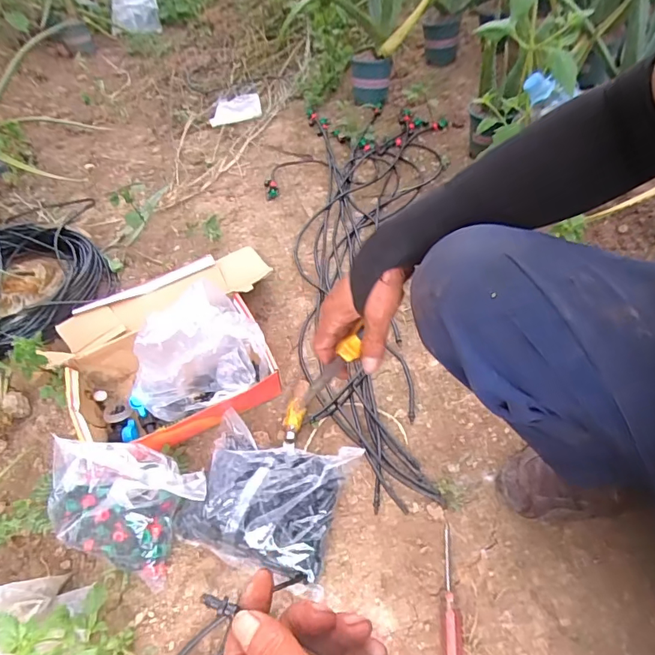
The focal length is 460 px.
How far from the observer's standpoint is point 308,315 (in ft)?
2.85

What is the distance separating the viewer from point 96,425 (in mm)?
718

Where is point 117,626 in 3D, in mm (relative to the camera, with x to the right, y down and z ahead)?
(-262, 373, 580)

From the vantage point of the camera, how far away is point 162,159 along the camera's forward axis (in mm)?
1299

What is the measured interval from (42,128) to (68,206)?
0.48 metres

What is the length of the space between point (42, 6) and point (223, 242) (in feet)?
5.68

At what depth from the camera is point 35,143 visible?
1.49m

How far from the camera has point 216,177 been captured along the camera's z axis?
47.05 inches

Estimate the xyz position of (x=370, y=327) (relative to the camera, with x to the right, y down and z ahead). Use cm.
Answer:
(4.0, 0.0, 42.9)

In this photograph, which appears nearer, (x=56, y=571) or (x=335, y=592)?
(x=335, y=592)

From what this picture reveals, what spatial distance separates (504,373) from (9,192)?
1.41m

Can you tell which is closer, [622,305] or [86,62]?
[622,305]

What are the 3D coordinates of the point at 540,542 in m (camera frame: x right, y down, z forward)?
(0.268, 0.271, 0.585)

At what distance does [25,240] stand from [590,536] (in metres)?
1.15

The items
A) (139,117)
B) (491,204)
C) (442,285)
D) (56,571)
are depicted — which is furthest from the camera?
(139,117)

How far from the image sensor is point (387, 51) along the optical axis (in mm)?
1263

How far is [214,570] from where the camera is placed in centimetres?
61.0

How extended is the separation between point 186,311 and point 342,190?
0.64m

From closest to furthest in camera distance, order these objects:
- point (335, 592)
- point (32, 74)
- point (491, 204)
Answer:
point (491, 204), point (335, 592), point (32, 74)

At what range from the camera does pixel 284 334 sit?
841 mm

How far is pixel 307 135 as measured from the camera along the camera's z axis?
1342 mm

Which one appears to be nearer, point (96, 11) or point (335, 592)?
point (335, 592)

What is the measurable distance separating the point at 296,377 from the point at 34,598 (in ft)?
1.46
